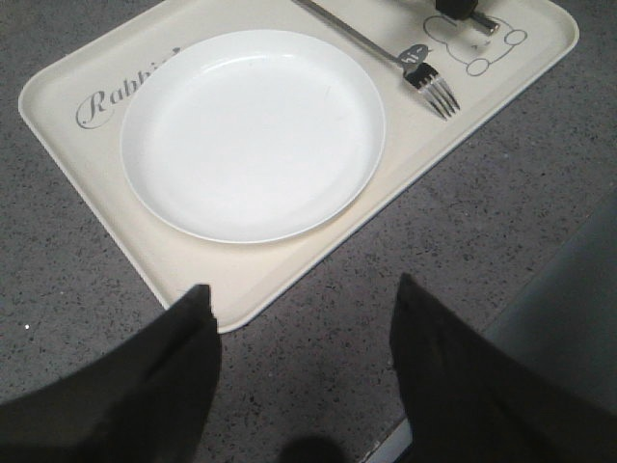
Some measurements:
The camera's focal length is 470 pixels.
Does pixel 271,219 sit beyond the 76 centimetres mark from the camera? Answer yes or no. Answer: No.
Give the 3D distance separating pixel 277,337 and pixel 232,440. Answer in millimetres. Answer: 58 millimetres.
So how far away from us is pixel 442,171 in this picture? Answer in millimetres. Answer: 329 millimetres.
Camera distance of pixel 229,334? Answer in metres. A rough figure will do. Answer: 0.28 metres.
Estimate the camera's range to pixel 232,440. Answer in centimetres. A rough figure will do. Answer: 25 centimetres.
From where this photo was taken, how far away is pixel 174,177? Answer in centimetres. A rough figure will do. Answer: 33 centimetres.
